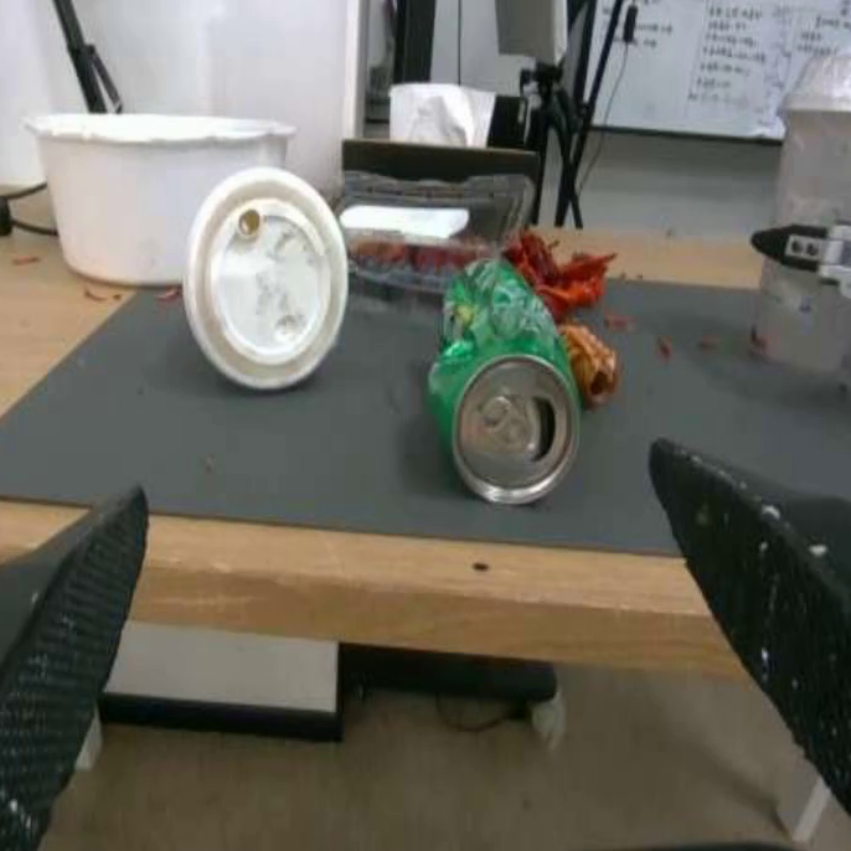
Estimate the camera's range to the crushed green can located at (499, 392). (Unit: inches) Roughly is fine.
That's 10 inches.

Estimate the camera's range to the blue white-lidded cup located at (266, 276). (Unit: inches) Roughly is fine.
That's 13 inches.

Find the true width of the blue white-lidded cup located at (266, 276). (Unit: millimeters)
Maybe 90 millimeters.

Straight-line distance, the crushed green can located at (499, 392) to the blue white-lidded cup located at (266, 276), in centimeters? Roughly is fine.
Estimated: 14 centimeters.

